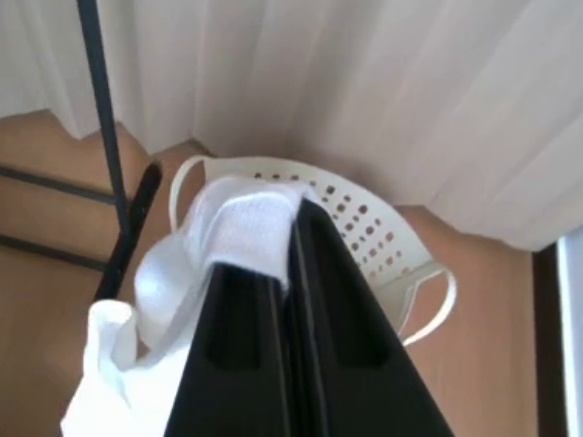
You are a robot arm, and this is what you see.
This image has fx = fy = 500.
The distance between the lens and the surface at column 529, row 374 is 117.3 cm.
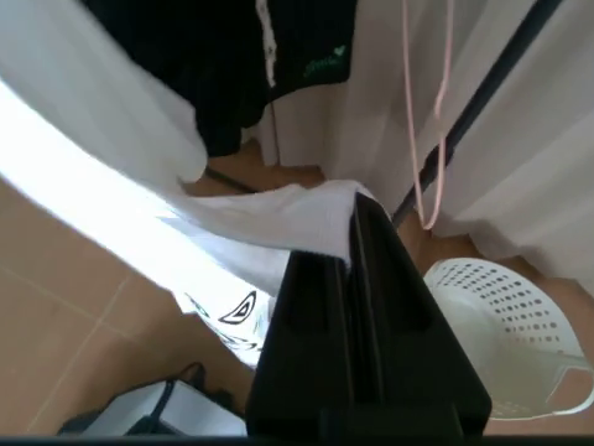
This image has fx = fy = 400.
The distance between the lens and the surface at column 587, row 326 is 133.4 cm.
